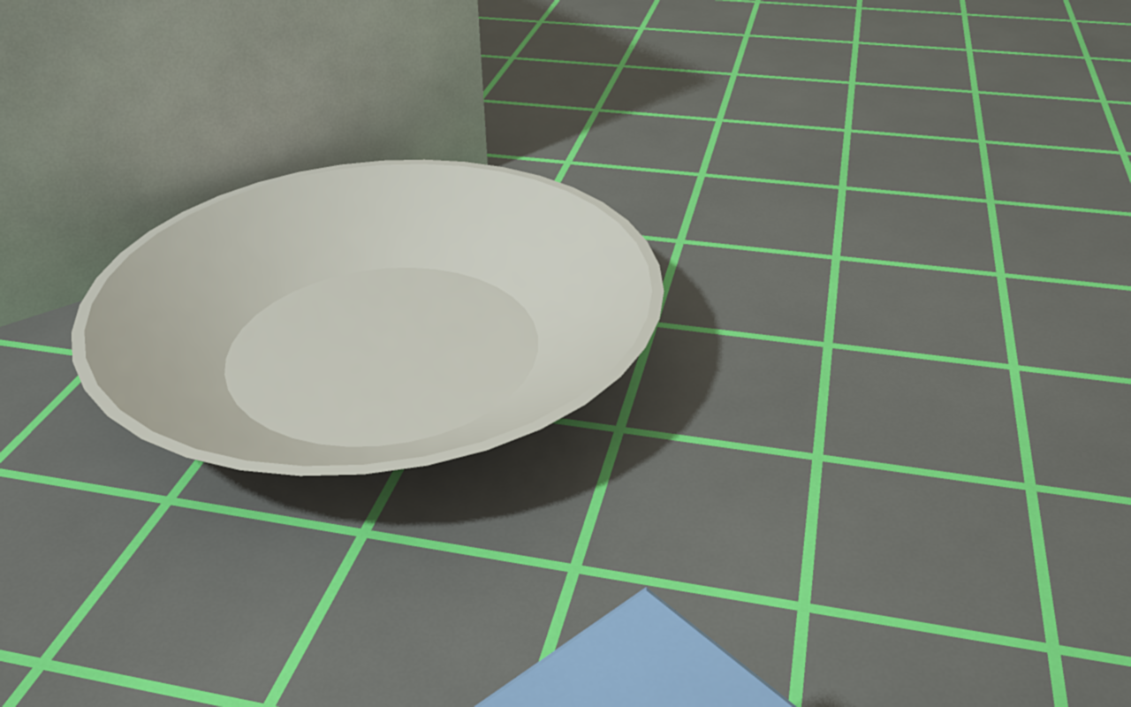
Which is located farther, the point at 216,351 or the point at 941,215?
the point at 941,215

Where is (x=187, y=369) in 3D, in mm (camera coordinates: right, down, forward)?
(-97, 4, 288)

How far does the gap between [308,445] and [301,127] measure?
12.5cm

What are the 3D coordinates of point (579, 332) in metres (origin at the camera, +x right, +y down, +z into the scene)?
(0.004, -0.005, 0.296)

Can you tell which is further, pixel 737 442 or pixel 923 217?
pixel 923 217

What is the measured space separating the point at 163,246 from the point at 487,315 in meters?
0.093

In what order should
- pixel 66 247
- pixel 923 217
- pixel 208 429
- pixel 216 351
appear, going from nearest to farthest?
pixel 208 429
pixel 216 351
pixel 66 247
pixel 923 217

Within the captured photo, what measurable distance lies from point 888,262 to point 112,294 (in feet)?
0.734

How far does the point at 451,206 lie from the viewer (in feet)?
1.129

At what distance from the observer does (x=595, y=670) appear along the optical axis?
0.155m

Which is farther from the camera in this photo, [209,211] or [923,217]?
[923,217]

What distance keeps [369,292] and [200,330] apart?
49 mm

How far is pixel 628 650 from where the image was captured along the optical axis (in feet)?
0.518

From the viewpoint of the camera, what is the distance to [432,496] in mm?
260

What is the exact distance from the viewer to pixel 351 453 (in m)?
0.261

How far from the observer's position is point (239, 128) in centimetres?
33.6

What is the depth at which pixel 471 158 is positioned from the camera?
39.3 centimetres

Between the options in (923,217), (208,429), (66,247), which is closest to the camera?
(208,429)

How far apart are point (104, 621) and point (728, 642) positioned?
12.8cm

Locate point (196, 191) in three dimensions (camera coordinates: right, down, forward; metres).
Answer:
(-0.111, -0.049, 0.338)

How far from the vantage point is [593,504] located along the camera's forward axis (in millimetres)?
257

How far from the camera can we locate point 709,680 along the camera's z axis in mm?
153
